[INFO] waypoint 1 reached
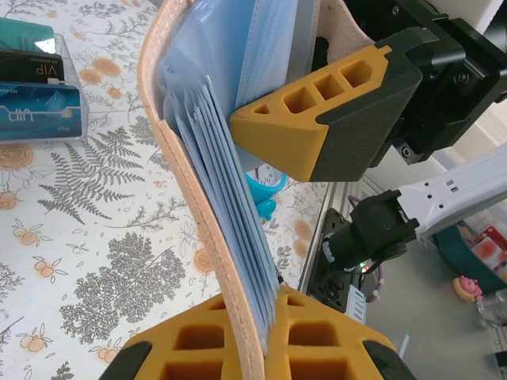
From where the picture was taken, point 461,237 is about 72.4 cm away.
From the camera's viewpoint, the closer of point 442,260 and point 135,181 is point 135,181.
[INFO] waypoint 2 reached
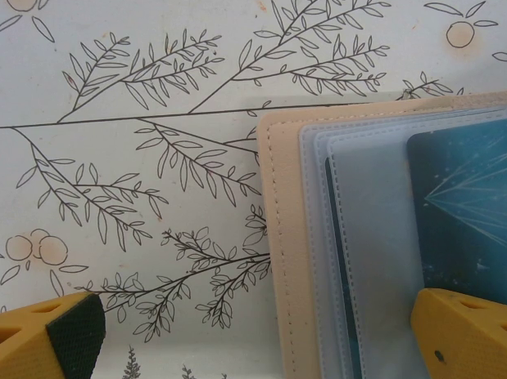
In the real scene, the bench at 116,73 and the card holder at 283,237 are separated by 7.1 cm, point to point.
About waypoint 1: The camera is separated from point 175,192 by 41.7 cm.
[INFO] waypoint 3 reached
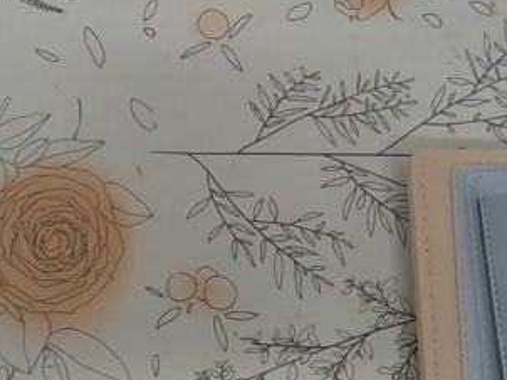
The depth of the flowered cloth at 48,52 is 18.8 cm.
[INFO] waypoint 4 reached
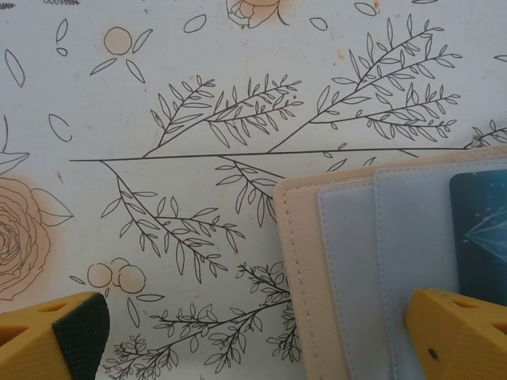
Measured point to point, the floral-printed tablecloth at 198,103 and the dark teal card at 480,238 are 9.6 cm apart.
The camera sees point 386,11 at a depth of 10.0 cm.
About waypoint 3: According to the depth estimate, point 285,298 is 18.3 cm from the camera.
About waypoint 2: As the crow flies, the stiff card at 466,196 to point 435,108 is 2.8 cm.
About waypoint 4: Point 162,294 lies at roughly 10.1 cm from the camera.
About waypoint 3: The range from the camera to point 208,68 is 19.2 cm.
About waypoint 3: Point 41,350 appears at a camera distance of 17.3 cm.
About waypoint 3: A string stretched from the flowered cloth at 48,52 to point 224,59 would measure 5.1 cm.
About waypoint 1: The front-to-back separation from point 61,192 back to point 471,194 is 5.3 cm.
